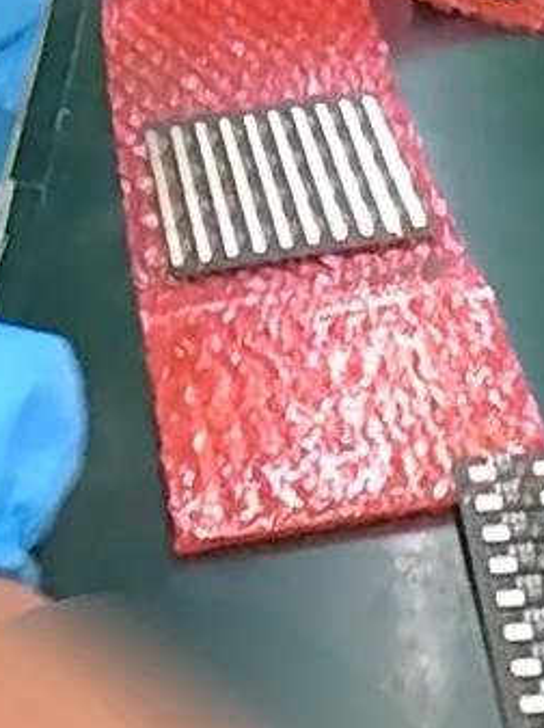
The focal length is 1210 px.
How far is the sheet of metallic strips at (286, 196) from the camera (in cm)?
47.3
